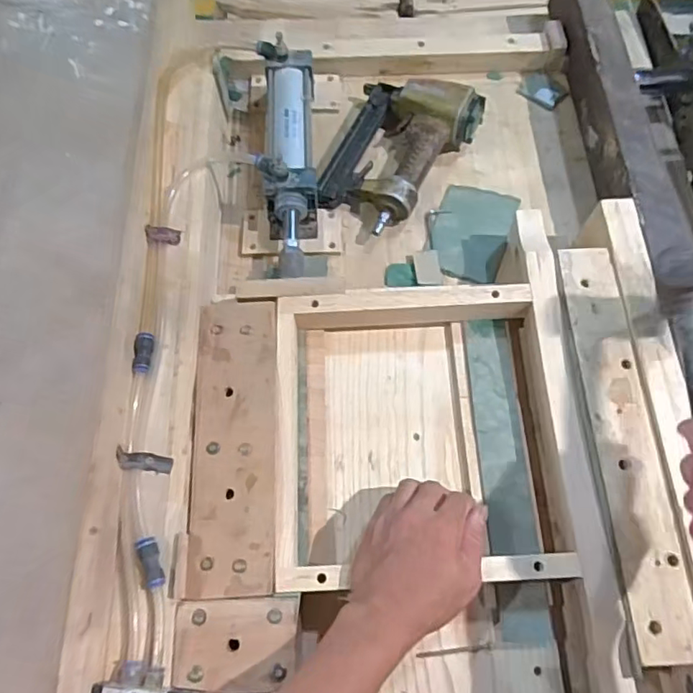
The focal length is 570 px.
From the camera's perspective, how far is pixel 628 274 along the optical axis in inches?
23.64

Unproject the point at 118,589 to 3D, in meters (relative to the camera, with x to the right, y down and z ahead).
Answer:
(-0.192, 0.205, 0.479)

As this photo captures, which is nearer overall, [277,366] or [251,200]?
[277,366]

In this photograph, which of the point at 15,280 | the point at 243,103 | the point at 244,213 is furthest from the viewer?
the point at 243,103

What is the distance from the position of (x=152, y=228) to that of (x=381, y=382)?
29.4cm

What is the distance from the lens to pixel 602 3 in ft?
2.462

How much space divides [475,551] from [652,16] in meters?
0.841

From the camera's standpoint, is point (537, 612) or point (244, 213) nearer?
point (537, 612)

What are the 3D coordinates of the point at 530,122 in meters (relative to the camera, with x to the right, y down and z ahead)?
(0.254, -0.310, 0.787)

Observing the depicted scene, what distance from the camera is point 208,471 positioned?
532 mm

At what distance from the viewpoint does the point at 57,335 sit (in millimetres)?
494

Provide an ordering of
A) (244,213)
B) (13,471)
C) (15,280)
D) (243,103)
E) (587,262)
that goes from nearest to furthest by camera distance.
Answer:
(13,471), (15,280), (587,262), (244,213), (243,103)

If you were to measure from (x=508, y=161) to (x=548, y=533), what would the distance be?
47.4 cm

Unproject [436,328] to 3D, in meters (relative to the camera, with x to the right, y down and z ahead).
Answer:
(0.103, -0.020, 0.649)

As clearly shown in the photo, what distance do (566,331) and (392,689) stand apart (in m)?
0.381

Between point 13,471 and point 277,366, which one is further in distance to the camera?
point 277,366

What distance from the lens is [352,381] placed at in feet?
2.046

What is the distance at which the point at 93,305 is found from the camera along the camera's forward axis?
1.675 feet

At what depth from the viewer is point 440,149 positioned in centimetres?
73.6

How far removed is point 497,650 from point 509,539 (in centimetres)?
9.9

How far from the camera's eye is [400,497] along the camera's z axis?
51.3cm

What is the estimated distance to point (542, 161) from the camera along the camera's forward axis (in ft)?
2.506
